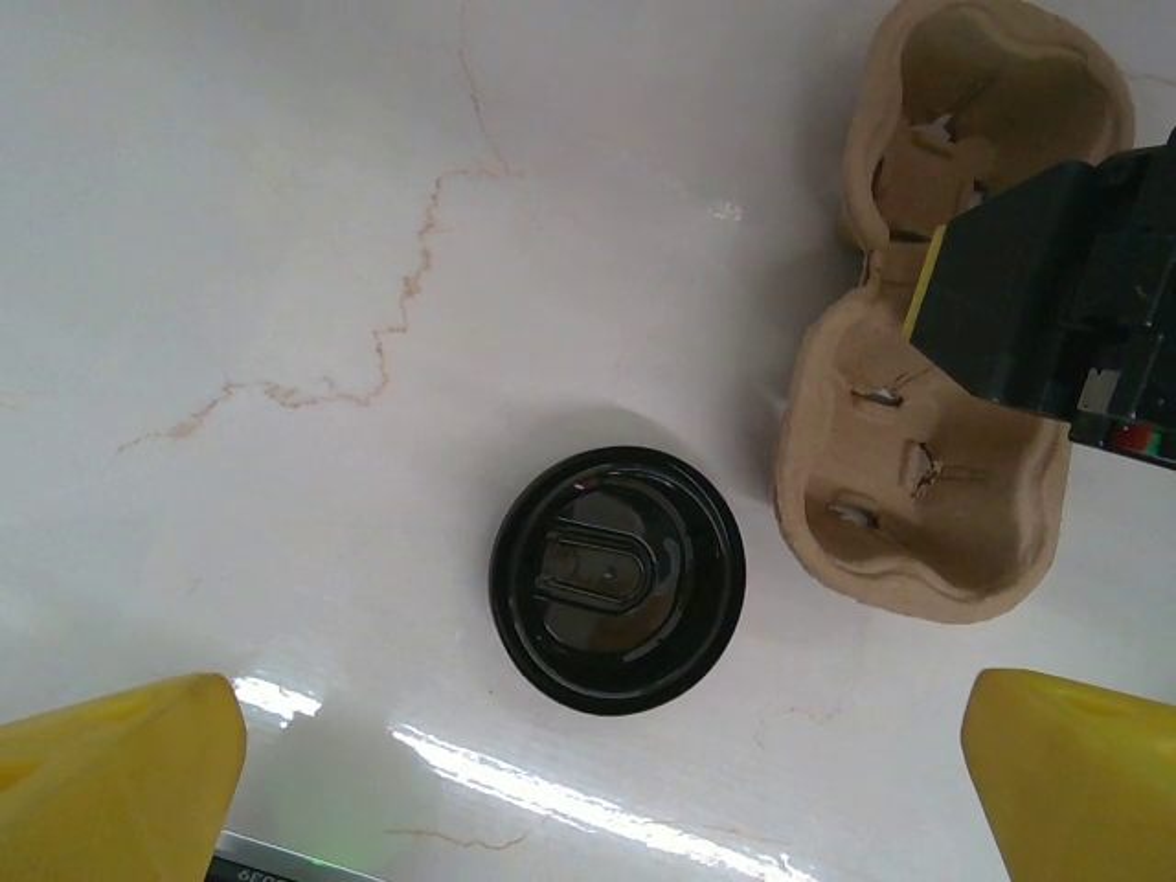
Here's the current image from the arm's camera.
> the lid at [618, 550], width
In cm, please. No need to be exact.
Just about 9 cm.
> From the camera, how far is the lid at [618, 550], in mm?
Around 252 mm.
